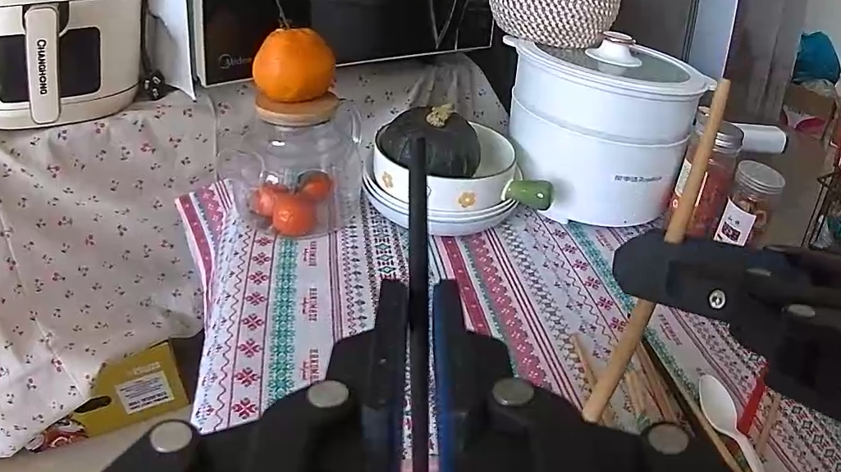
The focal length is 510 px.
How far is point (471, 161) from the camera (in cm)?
49.4
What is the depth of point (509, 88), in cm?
82.8
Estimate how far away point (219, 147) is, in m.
0.58
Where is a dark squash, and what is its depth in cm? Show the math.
Location: (452, 142)
Endpoints: (377, 141), (479, 141)
Apparent span = 479 − 377 = 102 px
Real span ≈ 10.2 cm
Depth = focal length × real span / apparent span = 510 × 10.2 / 102 = 51.0 cm
